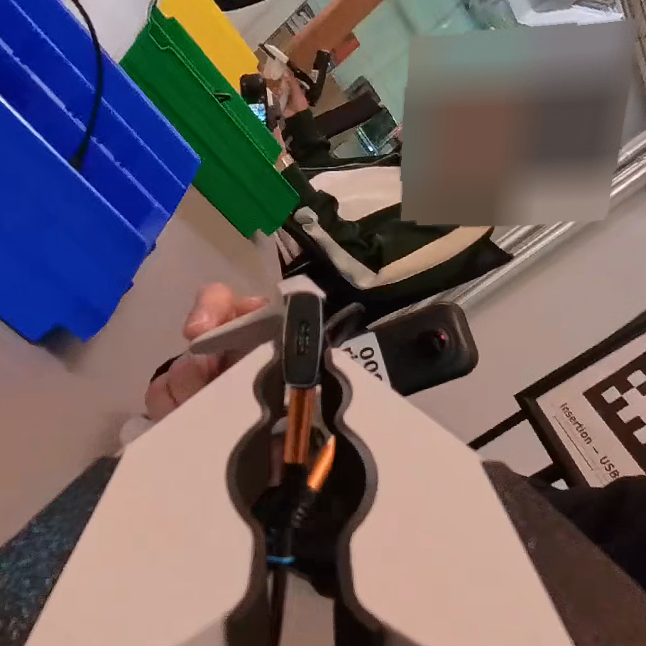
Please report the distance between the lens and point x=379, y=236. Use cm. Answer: About 112.0 cm from the camera.
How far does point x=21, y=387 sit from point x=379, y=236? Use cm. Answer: I get 87.8 cm.
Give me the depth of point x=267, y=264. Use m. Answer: Close to 0.891 m.
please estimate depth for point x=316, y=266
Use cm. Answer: Estimated at 110.4 cm.
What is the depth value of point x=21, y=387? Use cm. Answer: 30.5 cm.
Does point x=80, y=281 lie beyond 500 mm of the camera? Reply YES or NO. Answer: NO
